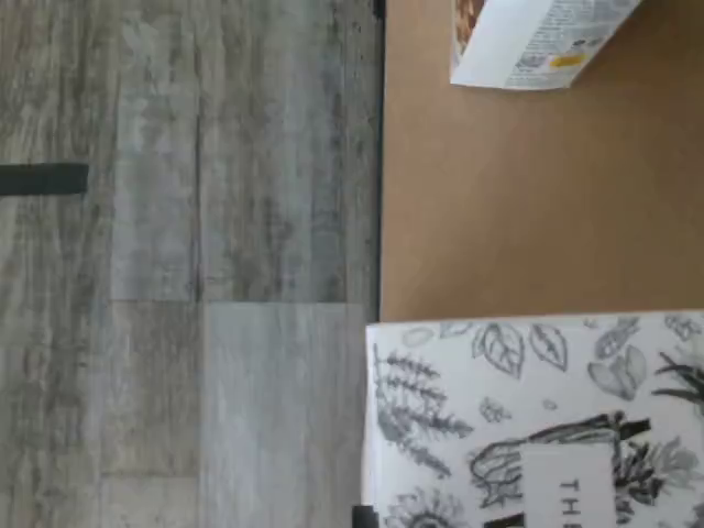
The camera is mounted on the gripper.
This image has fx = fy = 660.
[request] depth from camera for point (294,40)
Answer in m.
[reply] 0.402 m
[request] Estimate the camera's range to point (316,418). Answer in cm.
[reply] 37.7 cm
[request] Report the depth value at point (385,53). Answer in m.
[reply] 0.330 m
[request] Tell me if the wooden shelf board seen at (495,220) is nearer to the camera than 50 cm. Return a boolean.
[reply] true
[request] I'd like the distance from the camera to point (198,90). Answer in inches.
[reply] 15.6 in
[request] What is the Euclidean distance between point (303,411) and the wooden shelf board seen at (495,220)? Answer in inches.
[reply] 6.1 in
